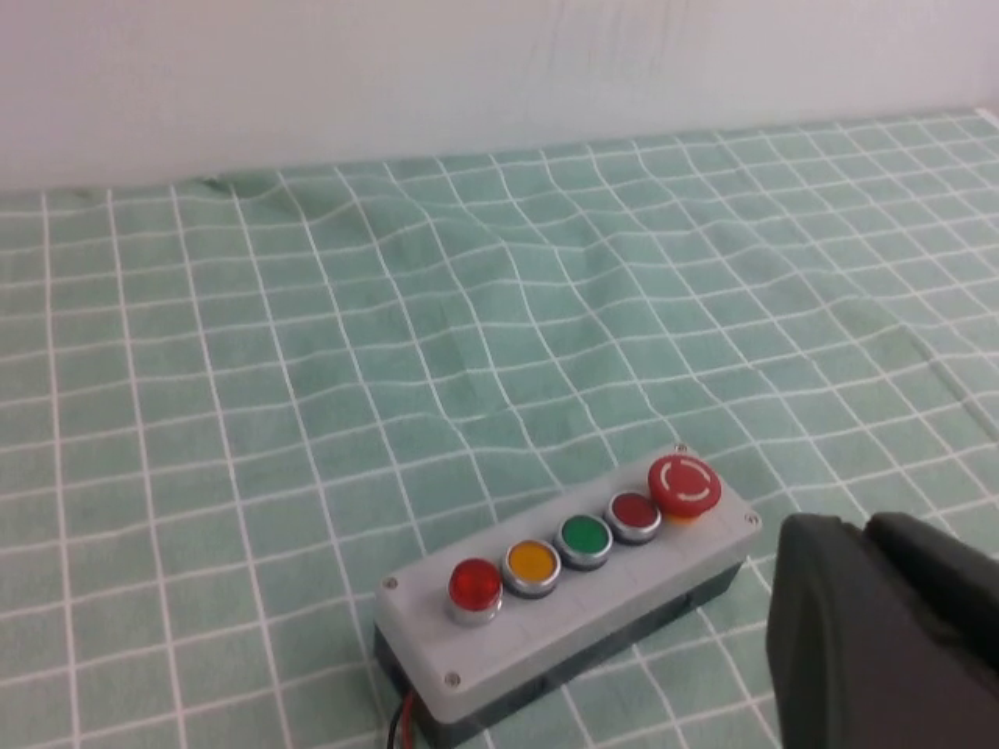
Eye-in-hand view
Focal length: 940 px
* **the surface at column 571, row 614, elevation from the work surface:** 6.4 centimeters
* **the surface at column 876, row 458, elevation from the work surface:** 0.0 centimeters
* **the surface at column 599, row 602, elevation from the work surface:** 6.4 centimeters
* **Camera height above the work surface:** 46.1 centimeters
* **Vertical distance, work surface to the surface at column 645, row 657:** 0.0 centimeters
